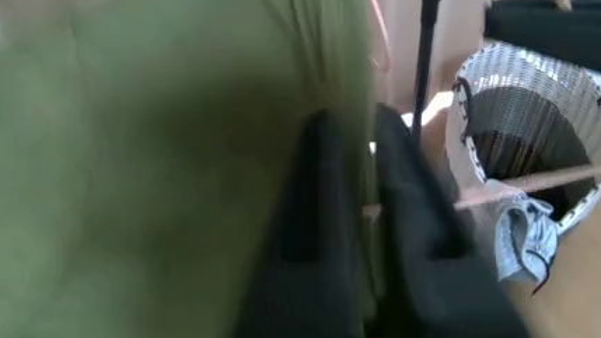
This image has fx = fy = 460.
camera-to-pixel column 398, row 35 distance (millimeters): 1157
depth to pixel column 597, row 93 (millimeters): 1005
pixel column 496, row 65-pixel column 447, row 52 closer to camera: pixel column 496, row 65
